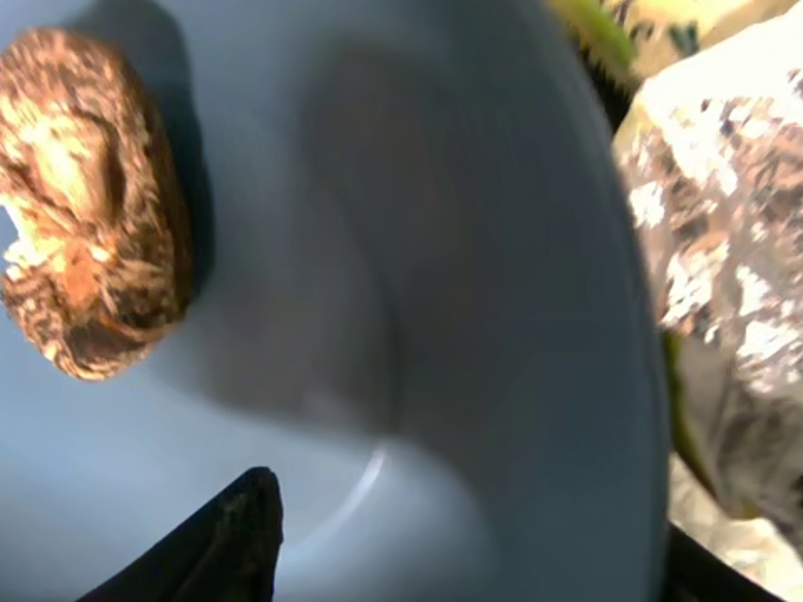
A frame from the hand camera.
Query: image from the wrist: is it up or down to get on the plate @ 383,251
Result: up
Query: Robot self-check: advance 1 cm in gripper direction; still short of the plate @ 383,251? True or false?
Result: true
